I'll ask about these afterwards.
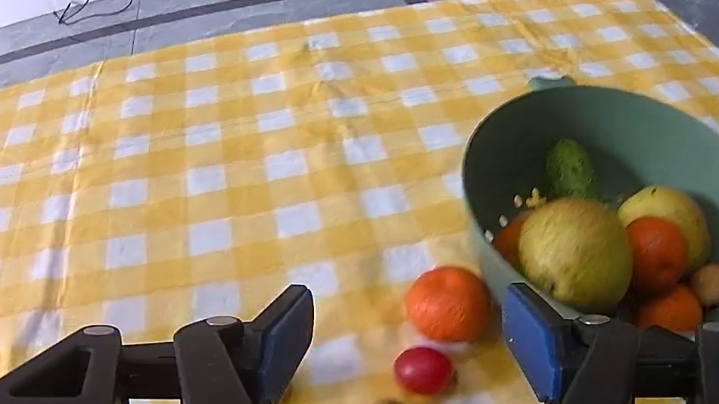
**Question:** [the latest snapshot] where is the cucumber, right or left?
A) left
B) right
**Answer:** B) right

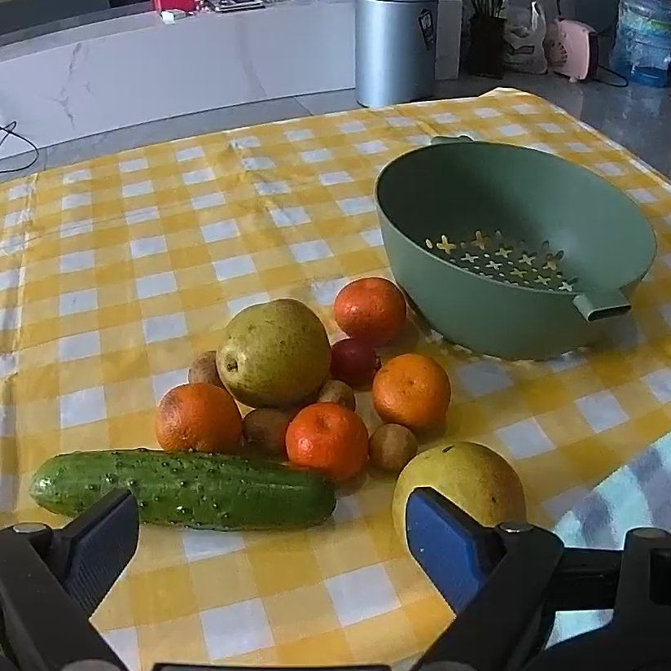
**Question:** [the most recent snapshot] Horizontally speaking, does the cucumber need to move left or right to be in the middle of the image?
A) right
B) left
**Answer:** A) right

